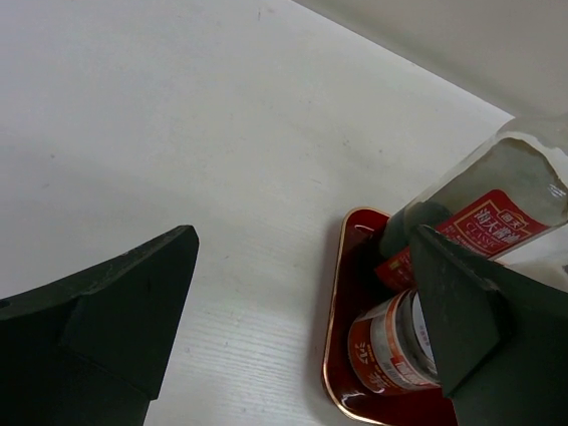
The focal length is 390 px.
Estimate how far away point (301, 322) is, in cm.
28.7
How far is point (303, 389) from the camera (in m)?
0.263
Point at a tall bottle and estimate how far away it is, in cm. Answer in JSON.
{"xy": [534, 177], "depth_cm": 19.9}
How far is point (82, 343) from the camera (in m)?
0.078
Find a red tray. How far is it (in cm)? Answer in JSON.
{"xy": [357, 293], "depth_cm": 30.6}
